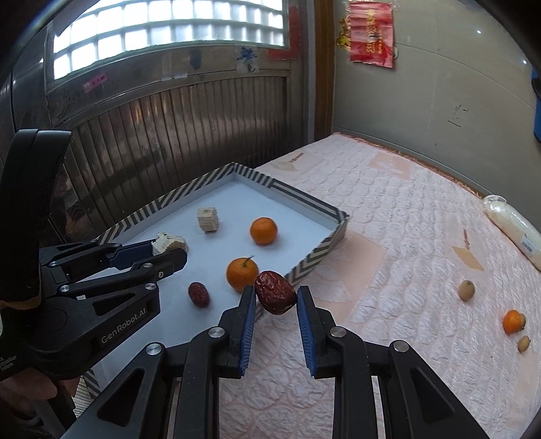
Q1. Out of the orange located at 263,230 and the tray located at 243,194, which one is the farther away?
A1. The tray.

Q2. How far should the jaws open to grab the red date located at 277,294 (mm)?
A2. 28 mm.

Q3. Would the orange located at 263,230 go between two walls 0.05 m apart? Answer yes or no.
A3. Yes.

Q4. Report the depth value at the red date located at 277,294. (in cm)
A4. 11.4 cm.

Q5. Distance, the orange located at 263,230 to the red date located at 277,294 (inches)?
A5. 5.0 in.

